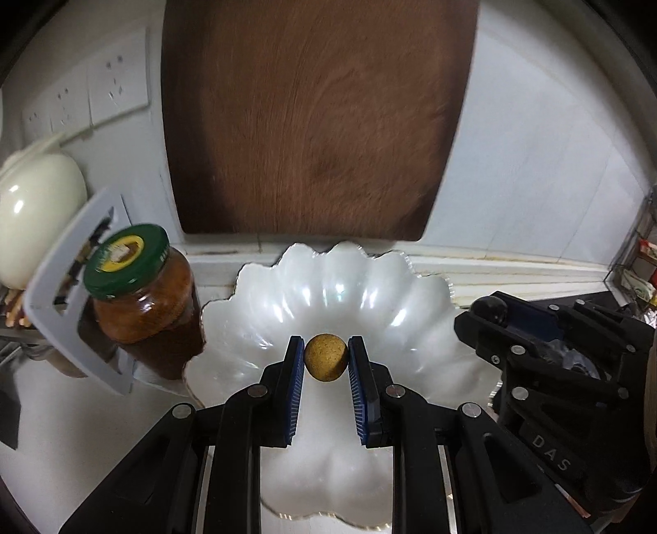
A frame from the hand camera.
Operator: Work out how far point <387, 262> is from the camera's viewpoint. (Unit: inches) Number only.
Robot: 11.8
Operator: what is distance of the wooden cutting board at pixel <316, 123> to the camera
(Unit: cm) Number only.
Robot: 18.2
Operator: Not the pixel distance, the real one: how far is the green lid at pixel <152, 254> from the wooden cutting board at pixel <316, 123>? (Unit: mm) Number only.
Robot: 166
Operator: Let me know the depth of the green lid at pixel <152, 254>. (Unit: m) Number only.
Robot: 0.153
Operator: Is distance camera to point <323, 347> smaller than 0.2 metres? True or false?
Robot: True
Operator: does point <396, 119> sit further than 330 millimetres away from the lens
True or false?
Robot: False
